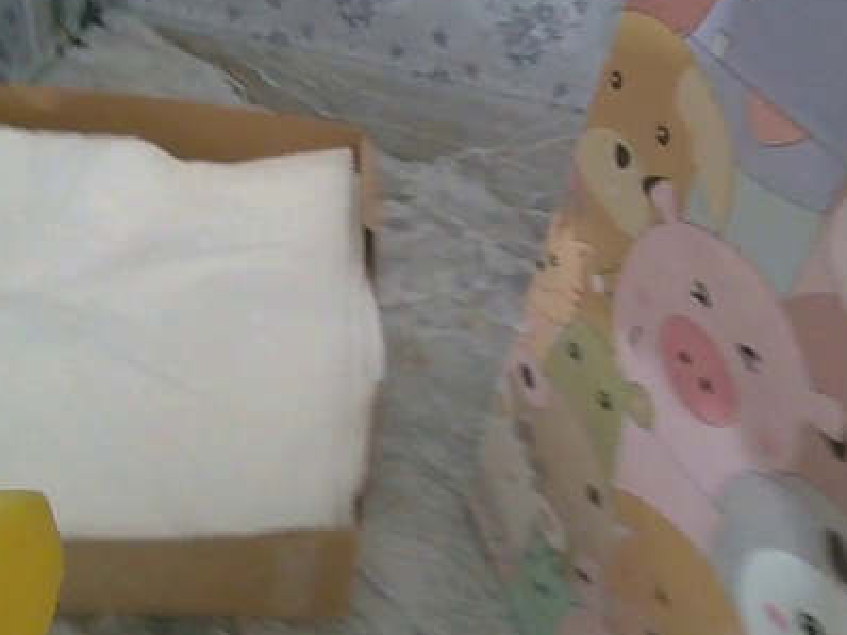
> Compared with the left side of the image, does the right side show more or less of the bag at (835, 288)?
more
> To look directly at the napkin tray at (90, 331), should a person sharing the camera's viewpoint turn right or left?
left
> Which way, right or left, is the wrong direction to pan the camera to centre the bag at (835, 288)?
left
